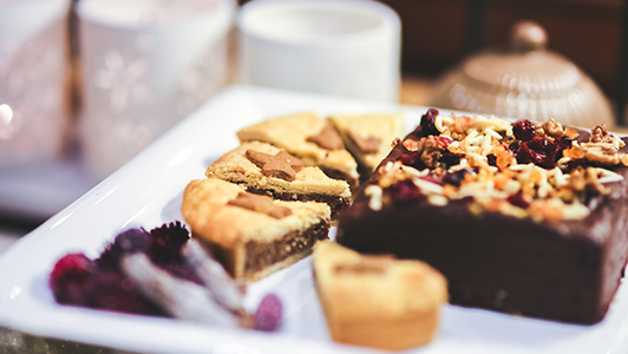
The chopped pecan located at (602, 153) or the beige lidded pot: which one is nearer the camera? the chopped pecan
What margin of depth does the spot at (11, 45) have over the spot at (277, 243)? Report lengths in cm. Roughly is fine. about 11cm
Let me check the distance from the layered dessert slice located at (252, 227) to the beige lidded pot located at (524, 83). Report lengths in cm. Roughly is fine. about 26cm
What's the distance to the spot at (208, 188) from the camera position? Report lengths in cm. Roughly is fine. about 48cm
